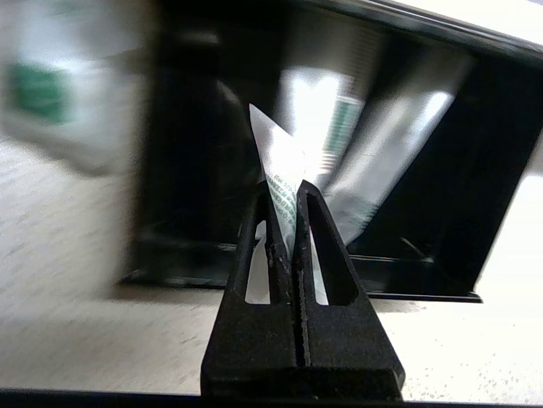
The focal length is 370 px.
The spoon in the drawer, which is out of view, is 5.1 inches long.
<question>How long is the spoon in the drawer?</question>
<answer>The spoon in the drawer is 5.1 inches long.</answer>
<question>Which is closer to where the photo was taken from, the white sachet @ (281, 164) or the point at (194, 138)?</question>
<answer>white sachet @ (281, 164)</answer>
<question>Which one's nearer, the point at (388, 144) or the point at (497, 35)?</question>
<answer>point at (497, 35)</answer>
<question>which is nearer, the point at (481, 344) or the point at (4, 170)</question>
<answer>point at (4, 170)</answer>
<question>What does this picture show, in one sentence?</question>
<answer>A black gripper holds a white packet with green print above a black box that has more packets in it.</answer>
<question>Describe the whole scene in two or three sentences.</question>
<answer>A black two-fingered gripper reaches in from the bottom of the view, pinching a thin white packet with green print. Behind it, an open black box on a pale speckled surface holds some shiny, clear and white packets. Another white packet with a green patch is blurred at the left.</answer>
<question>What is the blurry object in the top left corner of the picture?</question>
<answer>A white packet with a green patch</answer>
